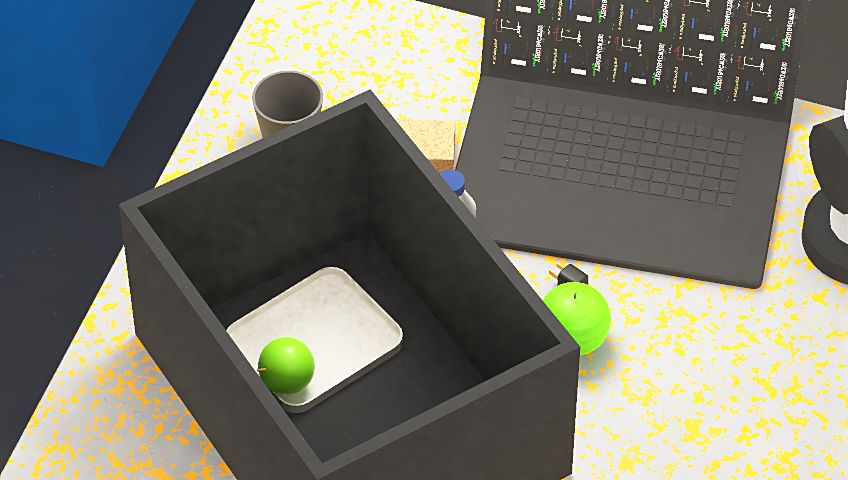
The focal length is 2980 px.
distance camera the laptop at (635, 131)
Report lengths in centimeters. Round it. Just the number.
337
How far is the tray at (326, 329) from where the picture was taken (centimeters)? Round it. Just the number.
321
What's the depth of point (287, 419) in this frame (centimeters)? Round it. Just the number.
287
